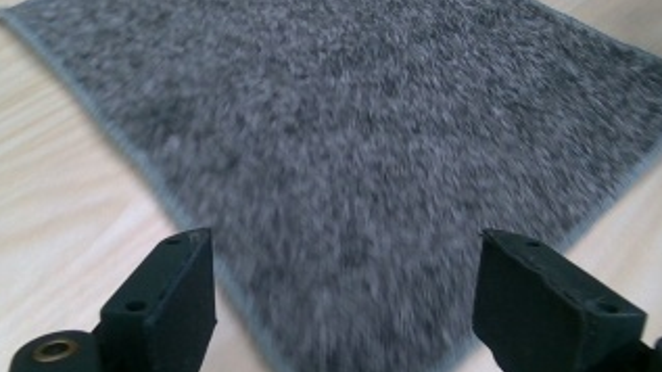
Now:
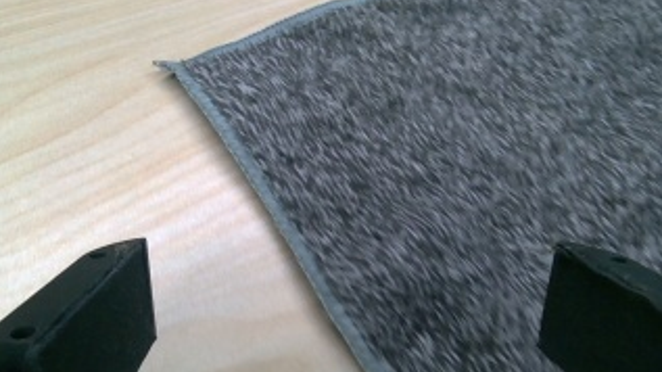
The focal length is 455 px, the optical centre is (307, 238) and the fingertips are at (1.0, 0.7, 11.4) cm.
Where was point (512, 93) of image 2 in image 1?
out of view
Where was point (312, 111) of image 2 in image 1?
[100, 25]
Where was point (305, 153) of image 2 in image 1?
[98, 50]
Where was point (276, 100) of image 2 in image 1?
[71, 20]
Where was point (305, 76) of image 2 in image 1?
[98, 6]
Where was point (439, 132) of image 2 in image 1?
[195, 27]
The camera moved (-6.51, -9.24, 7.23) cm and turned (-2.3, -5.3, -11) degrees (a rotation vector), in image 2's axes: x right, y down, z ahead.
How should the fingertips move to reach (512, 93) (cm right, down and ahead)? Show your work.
Match in image 1: out of view, so can't triangulate
Depth by eye ≈ 19.2 cm
Right of the camera = (x − centre x) × depth ÷ focal length = (512 − 307) × 19.2 ÷ 455 = 8.7 cm
Down from the camera = (y − centre y) × depth ÷ focal length = (93 − 238) × 19.2 ÷ 455 = -6.1 cm
From the fingertips = (right, down, depth) − fingertips = (8.7, -6.1, 19.2) − (1.0, 0.7, 11.4) = (7.7, -6.8, 7.8) cm
Between the fingers? no
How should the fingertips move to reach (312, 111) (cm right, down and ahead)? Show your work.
Match in image 1: (100, 25)
Lens distortion: small
Without the rotation = (100, 25) rotated by (2.3, 5.3, 11) degrees = (190, -22)
Shift in y = -22 − 111 = -133 px
Pixels from centre = -22 − 238 = -260 px
Depth = (focal length × move down − pixels from centre × move ahead) ÷ shift = (455 × (-9.24) − (-260) × 7.23) ÷ (-133) = (-4204.2 − (-1879.8)) ÷ (-133) = -2324.4 ÷ (-133) = 17.5 cm
Right of the camera = (x − centre x) × depth ÷ focal length = (312 − 307) × 17.5 ÷ 455 = 0.2 cm
Down from the camera = (y − centre y) × depth ÷ focal length = (111 − 238) × 17.5 ÷ 455 = -4.9 cm
From the fingertips = (right, down, depth) − fingertips = (0.2, -4.9, 17.5) − (1.0, 0.7, 11.4) = (-0.8, -5.6, 6.1) cm
Between the fingers? no
